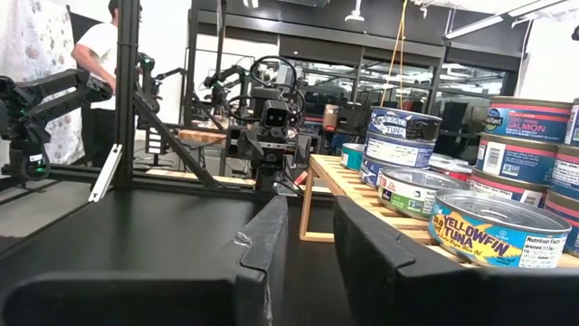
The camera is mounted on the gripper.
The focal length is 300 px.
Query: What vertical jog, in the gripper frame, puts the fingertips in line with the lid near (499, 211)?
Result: 5.5 centimeters down.
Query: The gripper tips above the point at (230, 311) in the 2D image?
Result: Yes.
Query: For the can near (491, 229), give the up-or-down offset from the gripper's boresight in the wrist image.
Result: 5.4 centimeters down.
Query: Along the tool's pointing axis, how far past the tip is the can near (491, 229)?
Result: Approximately 6.9 centimeters.
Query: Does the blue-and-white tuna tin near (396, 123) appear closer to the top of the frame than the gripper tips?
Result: Yes.
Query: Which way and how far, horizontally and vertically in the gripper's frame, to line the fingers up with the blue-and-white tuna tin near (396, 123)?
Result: 12.0 centimeters to the right; 2.6 centimeters down.
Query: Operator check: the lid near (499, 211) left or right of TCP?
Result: Right.
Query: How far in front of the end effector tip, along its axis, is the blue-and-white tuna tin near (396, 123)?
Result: Approximately 25.1 centimeters.
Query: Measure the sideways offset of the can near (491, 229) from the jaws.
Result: 12.4 centimeters to the right.
